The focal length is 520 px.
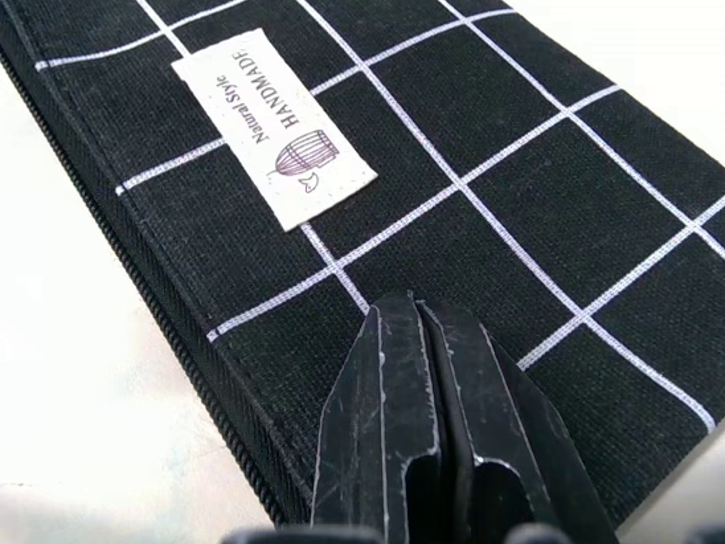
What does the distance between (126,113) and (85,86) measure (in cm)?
1.3

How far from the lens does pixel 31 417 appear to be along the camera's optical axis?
0.111 meters

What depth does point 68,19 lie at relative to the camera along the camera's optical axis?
0.428 feet

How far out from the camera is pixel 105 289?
12.3cm

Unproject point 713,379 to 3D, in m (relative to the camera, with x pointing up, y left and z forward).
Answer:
(-0.021, -0.069, 0.100)

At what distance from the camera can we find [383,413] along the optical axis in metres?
0.063

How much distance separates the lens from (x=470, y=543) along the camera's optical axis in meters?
0.061

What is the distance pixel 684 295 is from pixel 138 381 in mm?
117

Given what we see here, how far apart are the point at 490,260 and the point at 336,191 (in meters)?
0.036

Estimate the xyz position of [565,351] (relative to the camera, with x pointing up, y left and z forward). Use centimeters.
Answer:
(-1.5, -4.0, 10.1)

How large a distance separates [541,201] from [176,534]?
0.101 m

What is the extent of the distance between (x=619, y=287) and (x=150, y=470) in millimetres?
103

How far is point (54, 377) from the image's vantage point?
0.114 metres

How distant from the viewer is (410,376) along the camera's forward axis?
0.222 feet

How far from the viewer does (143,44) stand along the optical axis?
0.420 ft

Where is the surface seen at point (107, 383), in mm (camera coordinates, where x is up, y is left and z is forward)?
(-24, 55, 114)

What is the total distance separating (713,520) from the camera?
0.092 meters

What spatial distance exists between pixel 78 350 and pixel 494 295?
91mm
